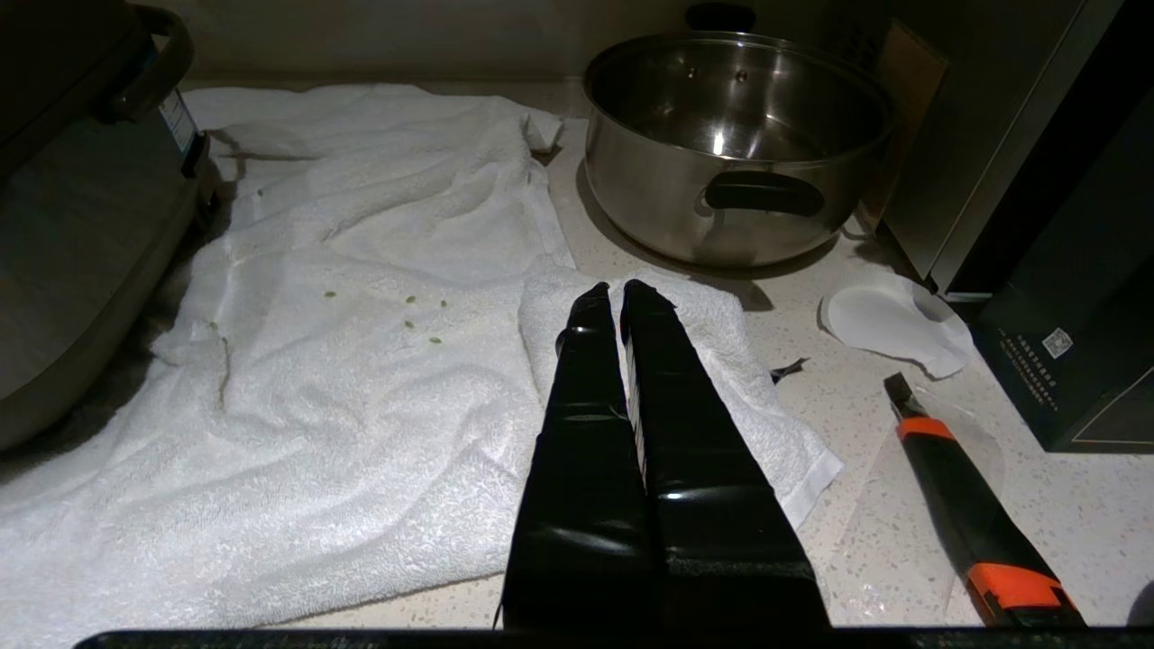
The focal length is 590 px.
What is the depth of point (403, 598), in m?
0.29
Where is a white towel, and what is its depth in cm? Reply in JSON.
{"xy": [298, 479], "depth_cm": 32.6}
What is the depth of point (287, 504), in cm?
31.5
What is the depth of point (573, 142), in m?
0.61
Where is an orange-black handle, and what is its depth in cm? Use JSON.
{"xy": [1020, 596], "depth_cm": 28.0}
